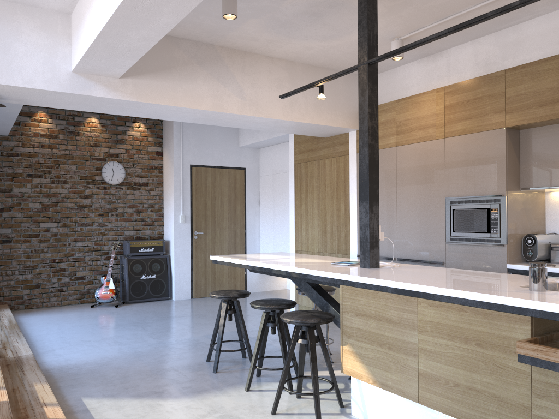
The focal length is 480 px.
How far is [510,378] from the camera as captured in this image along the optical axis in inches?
82.4

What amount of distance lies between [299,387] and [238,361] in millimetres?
1033

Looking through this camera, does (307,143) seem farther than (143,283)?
No

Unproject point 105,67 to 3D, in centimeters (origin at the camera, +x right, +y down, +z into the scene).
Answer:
(-133, -114, 371)

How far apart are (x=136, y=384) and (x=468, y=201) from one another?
10.4 feet

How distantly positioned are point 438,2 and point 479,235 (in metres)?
1.94

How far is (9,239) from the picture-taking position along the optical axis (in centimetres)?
670

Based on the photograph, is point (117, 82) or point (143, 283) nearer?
point (117, 82)

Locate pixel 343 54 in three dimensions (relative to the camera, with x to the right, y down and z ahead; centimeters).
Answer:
(63, -160, 475)

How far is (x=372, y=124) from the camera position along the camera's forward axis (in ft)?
11.0

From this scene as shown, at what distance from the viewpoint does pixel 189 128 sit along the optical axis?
7669 millimetres

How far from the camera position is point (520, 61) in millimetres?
4030

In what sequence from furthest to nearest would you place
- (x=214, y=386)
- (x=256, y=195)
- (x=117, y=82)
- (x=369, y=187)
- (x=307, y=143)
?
1. (x=256, y=195)
2. (x=307, y=143)
3. (x=117, y=82)
4. (x=214, y=386)
5. (x=369, y=187)

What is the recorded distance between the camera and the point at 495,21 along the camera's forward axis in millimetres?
3975

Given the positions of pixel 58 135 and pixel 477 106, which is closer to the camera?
pixel 477 106

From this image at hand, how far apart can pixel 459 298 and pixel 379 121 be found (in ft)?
10.6

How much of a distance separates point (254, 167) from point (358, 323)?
224 inches

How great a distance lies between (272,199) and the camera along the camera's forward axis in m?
8.01

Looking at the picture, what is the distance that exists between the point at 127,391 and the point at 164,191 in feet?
15.5

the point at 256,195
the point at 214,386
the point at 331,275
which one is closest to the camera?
the point at 331,275

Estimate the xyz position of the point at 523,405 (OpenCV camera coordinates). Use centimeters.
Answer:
(103, 80, 204)

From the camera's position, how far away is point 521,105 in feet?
12.7

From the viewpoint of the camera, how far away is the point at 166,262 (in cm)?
760
